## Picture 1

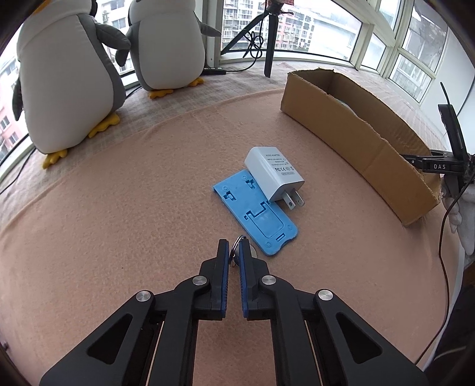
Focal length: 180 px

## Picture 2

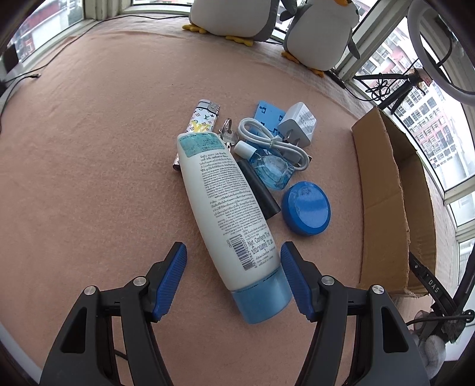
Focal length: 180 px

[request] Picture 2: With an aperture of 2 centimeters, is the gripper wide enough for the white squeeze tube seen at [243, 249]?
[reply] No
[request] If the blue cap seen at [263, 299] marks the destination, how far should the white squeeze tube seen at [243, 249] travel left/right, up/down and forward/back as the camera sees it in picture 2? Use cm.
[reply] 1.2 centimeters to the right, then 3.2 centimeters down, then 0.4 centimeters back
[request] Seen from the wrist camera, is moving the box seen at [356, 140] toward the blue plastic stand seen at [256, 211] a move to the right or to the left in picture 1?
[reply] Left
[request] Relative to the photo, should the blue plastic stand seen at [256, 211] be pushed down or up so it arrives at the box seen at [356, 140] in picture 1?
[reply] Up
